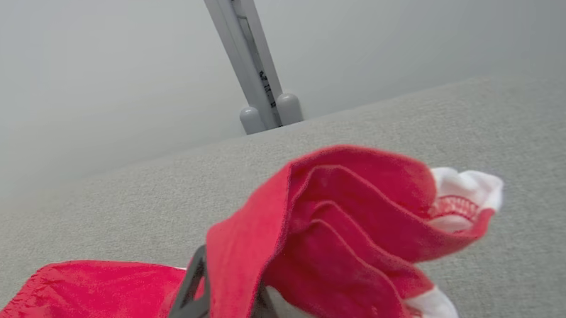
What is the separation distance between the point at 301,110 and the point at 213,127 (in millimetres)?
172

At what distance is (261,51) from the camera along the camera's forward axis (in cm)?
61.5

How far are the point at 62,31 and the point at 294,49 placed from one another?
38.6 cm

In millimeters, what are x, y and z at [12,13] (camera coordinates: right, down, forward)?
(-442, -245, 542)

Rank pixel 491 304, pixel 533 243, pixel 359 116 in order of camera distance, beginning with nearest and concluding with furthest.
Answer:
1. pixel 491 304
2. pixel 533 243
3. pixel 359 116

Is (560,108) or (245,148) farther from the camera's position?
(245,148)

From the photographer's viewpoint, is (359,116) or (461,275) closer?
(461,275)

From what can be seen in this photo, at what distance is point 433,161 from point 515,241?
0.08 m

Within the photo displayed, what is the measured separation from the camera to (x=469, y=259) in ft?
0.70

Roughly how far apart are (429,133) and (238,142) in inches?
7.18

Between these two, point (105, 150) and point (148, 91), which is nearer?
point (148, 91)

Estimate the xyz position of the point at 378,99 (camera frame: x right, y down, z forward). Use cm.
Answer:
(16.1, -10.0, 67.5)

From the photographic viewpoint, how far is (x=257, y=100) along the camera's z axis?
0.67m

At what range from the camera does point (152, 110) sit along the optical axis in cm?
66.7

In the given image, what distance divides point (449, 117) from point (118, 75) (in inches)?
21.14

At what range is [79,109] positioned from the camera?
0.66 m

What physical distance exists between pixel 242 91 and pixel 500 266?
0.52 m

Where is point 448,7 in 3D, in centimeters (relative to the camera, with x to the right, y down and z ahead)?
(22.7, -20.8, 57.5)

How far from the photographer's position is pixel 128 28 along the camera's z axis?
0.57 metres

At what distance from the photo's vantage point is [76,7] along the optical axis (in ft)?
1.79

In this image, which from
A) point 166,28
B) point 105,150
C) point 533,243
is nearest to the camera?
point 533,243

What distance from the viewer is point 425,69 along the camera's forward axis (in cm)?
63.5

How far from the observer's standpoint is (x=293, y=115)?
0.68m
